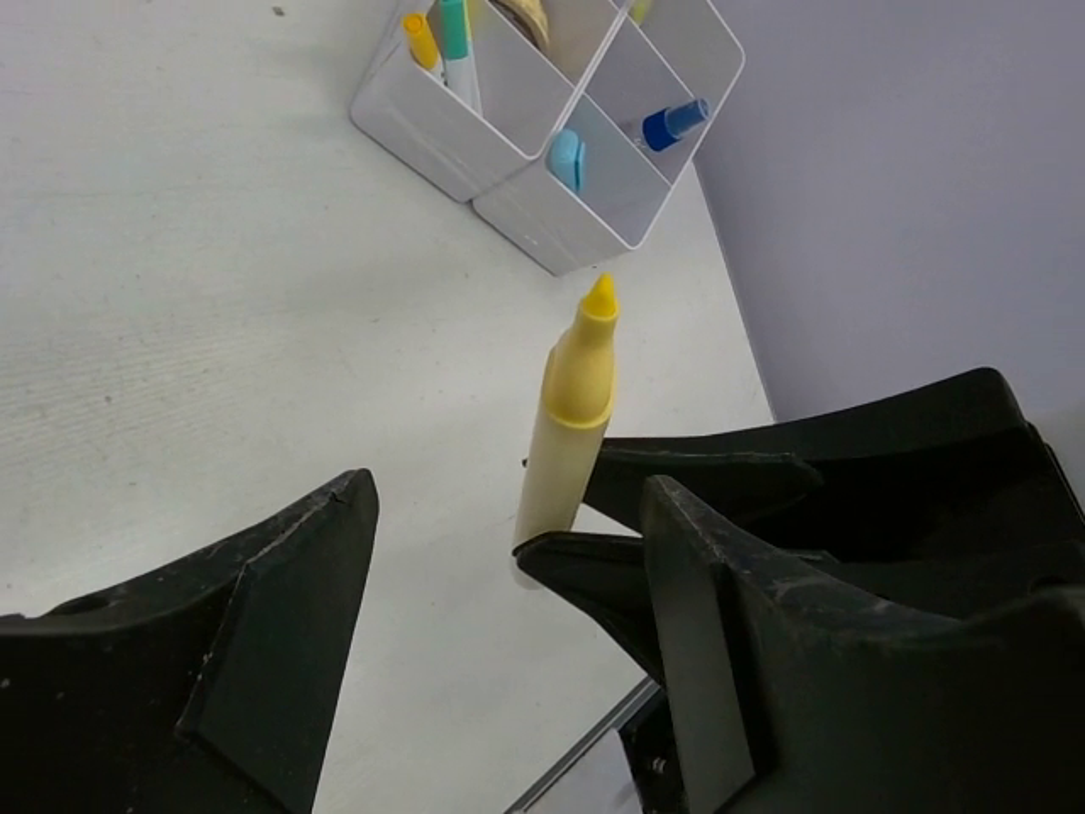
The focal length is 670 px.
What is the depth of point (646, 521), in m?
0.140
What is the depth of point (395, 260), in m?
0.400
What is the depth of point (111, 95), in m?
0.308
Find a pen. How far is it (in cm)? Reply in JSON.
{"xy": [416, 26], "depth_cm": 31.8}
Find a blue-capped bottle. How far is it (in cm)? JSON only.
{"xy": [665, 128], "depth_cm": 41.9}
